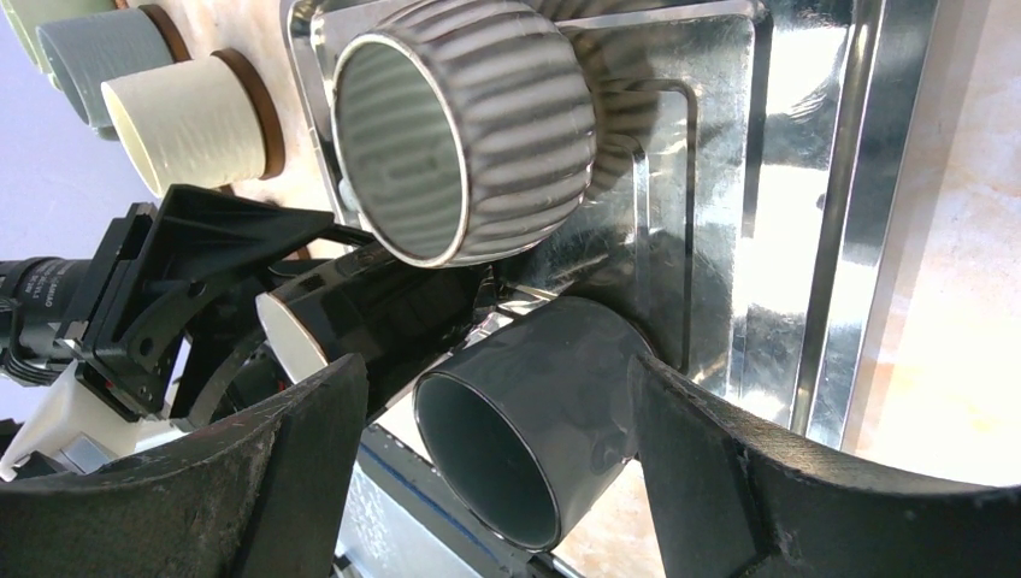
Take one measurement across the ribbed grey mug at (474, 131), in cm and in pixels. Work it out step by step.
Real size ≈ 10.5 cm
Endpoints: (334, 138), (594, 126)
Size in pixels = √((594 − 334)² + (138 − 126)²) = 260 px
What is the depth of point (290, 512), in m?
0.094
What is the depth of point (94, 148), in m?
0.773
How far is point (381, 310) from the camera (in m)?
0.218
